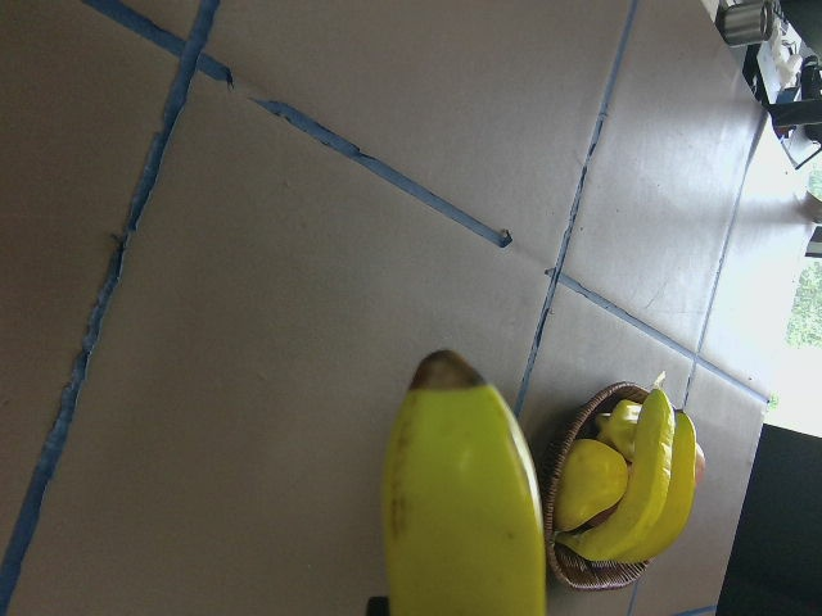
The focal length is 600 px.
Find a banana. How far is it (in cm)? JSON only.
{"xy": [460, 494], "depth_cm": 12.3}
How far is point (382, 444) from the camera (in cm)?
46.9
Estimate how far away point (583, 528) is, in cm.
61.3
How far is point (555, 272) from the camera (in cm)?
59.8
